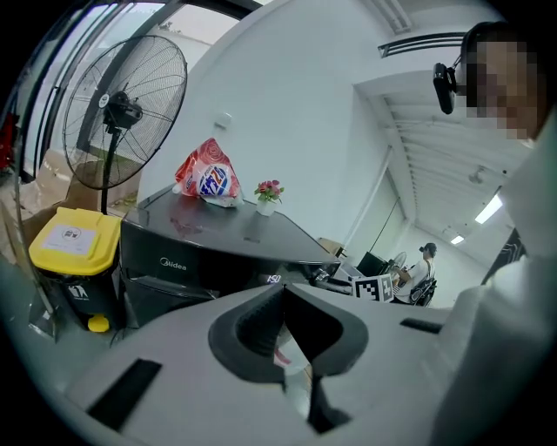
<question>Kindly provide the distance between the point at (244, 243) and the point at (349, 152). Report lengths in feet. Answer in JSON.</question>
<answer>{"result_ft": 4.9}</answer>
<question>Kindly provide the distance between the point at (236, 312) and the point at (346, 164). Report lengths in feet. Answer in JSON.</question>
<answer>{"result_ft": 5.2}</answer>
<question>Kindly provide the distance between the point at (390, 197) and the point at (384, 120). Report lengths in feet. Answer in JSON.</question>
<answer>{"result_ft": 5.8}</answer>
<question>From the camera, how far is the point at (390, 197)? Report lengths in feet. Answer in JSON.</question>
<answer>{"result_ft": 7.8}</answer>
